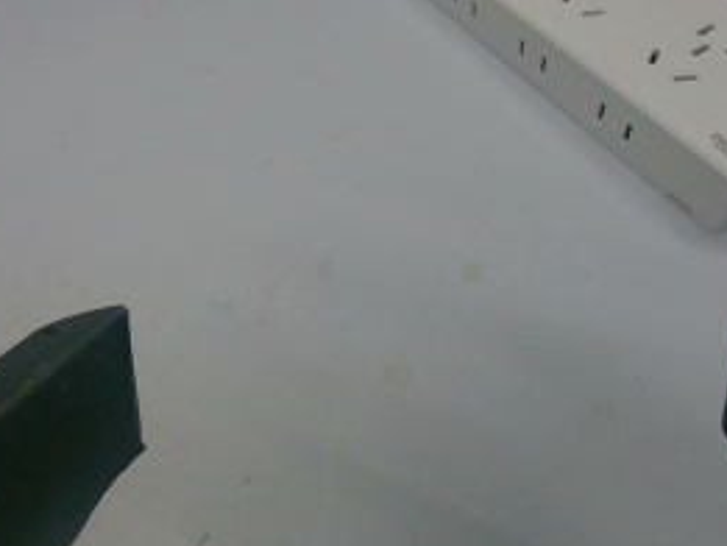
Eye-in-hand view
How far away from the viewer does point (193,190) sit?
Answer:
roughly 9 in
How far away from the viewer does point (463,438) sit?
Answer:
roughly 6 in
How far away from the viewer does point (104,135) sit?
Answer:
roughly 10 in
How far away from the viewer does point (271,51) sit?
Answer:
roughly 10 in
